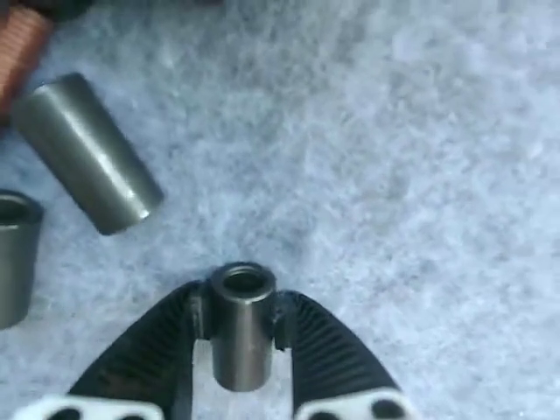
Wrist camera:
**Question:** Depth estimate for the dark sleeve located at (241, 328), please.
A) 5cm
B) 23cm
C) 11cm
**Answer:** C

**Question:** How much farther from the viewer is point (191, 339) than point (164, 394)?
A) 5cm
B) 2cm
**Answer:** B

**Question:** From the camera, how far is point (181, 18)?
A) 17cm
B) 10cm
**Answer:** B

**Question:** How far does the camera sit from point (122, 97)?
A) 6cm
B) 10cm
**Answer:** B

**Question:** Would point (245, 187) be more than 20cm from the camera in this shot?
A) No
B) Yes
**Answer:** A

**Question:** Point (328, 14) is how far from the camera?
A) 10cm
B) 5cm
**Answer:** A

